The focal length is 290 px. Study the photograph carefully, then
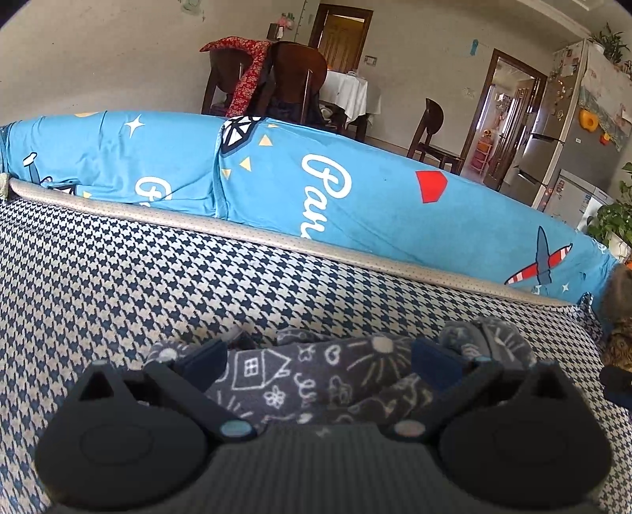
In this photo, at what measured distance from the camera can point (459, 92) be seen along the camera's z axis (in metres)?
3.053

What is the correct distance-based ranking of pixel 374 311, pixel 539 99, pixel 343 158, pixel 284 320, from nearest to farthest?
1. pixel 284 320
2. pixel 374 311
3. pixel 343 158
4. pixel 539 99

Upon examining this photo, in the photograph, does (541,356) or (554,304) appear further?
(554,304)

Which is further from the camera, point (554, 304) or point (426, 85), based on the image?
point (426, 85)

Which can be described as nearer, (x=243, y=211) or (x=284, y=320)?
(x=284, y=320)

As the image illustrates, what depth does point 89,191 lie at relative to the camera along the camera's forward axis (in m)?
0.408

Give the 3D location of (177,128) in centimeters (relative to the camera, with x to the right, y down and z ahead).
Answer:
(-24.1, -23.9, 40.5)

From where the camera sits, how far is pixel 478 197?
45.4 centimetres

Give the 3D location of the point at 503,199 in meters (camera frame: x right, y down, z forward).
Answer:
(0.339, -0.138, 0.464)

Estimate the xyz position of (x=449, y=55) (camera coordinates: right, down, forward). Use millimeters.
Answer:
(1670, -2860, 2815)

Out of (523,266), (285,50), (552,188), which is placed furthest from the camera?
(552,188)

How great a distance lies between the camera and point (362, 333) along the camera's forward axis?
0.345 meters

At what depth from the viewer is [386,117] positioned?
11.506ft

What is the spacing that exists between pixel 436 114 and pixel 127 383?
2.698 m

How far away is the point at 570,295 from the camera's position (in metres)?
0.512

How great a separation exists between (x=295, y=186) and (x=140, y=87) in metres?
1.401

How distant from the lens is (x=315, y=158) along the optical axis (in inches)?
16.83

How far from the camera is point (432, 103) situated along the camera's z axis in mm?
2086

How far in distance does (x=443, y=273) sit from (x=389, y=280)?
109 millimetres

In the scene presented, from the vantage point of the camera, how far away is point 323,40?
3.301m

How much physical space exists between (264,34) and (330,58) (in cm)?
206.1

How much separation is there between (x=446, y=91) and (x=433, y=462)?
13.817ft

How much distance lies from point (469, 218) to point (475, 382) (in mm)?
458
